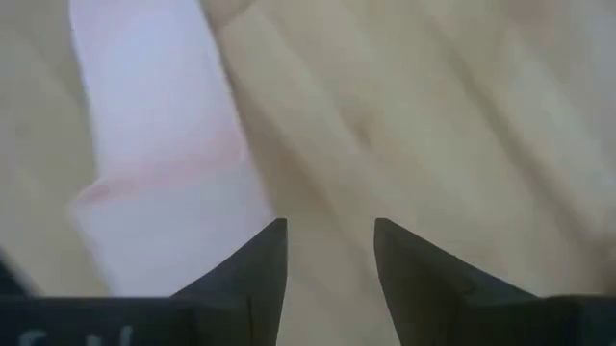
Looking at this photo, what's the depth of the surface at column 423, row 293?
=> 7.3 cm
Tell me the distance between the surface at column 476, row 288 and the surface at column 259, row 117.
=> 18.8 cm
Checking: how far is the surface at column 259, row 117 from my camera right now?
=> 22.4 cm
Work out how far the surface at column 132, row 37 is from the surface at column 423, row 293.
=> 22.7 cm
Camera distance of the surface at column 300, row 284?
=> 22.9 cm
